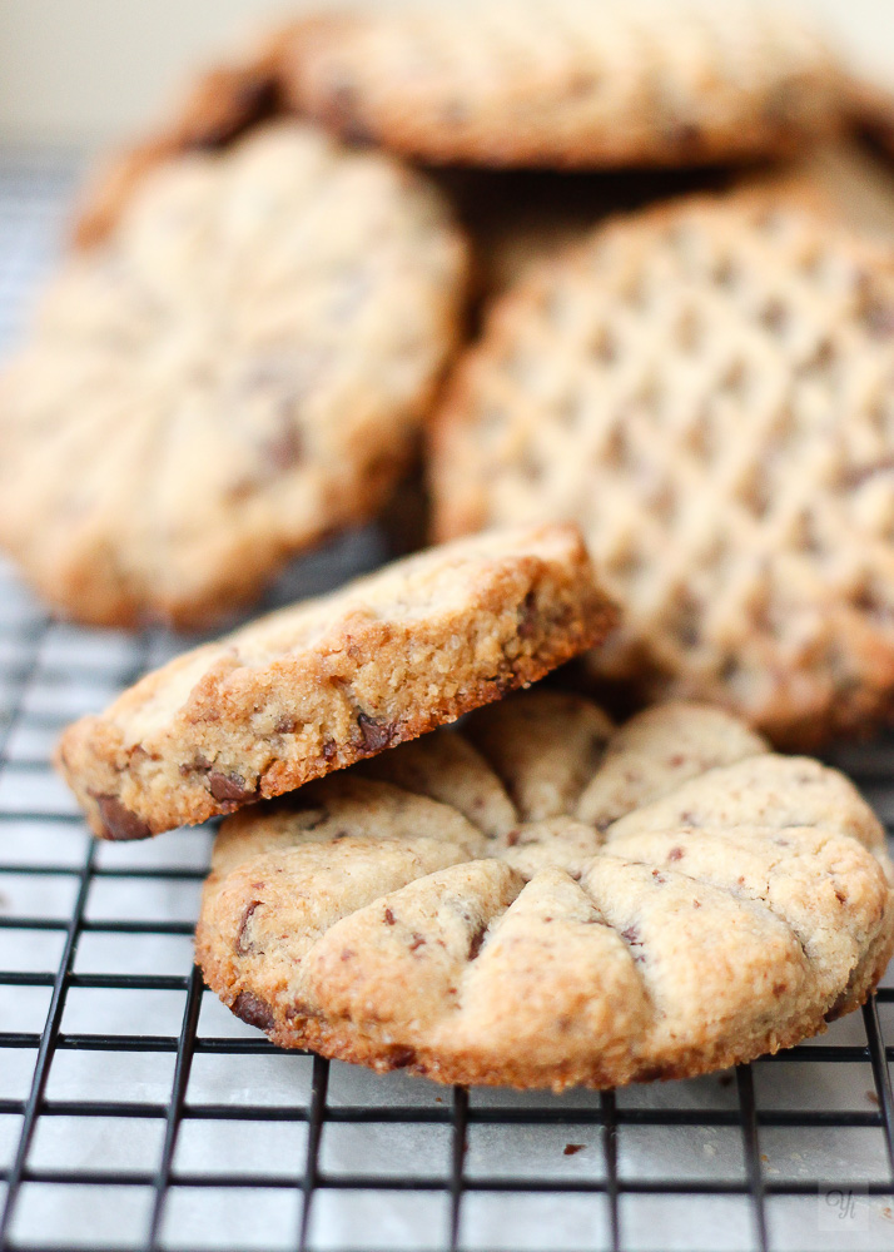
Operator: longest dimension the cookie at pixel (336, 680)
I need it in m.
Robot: 0.060 m
